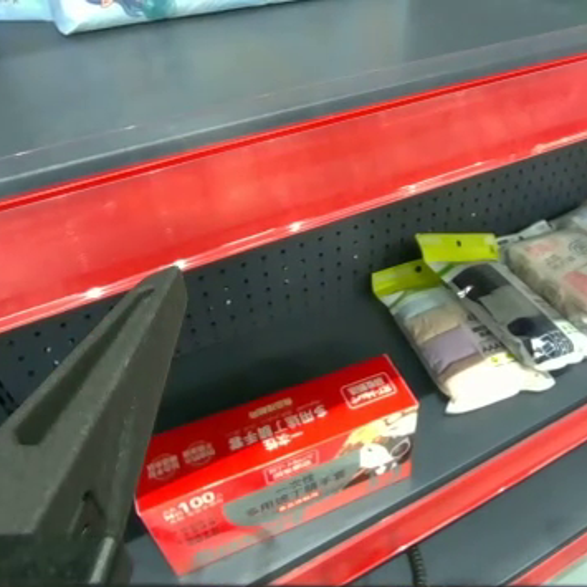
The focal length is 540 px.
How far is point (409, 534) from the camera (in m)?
0.558
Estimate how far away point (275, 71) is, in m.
0.234
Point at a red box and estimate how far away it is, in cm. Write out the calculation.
Location: (262, 465)
Endpoints: (141, 516), (416, 401)
Size in pixels = √((416 − 141)² + (516 − 401)²) = 298 px
Physical size ≈ 24.1 cm
Distance = focal length × physical size ÷ size in pixels = 540 × 24.1 ÷ 298 = 43.7 cm
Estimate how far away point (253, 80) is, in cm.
22.6
